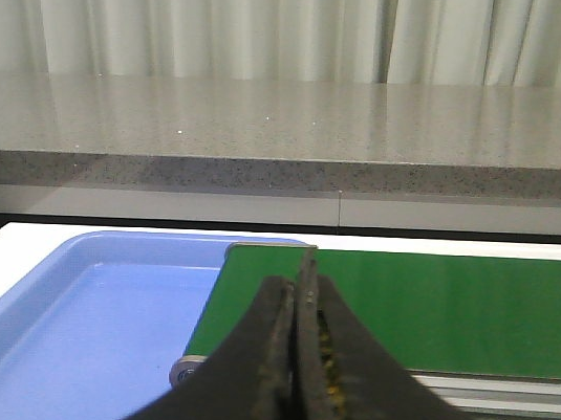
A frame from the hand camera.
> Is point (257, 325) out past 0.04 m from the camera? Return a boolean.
true
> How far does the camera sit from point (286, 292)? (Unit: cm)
11
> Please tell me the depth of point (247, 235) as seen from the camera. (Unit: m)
0.63
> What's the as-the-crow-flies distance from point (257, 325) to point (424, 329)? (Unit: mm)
277
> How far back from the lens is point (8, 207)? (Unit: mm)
665
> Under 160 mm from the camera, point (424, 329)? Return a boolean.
false
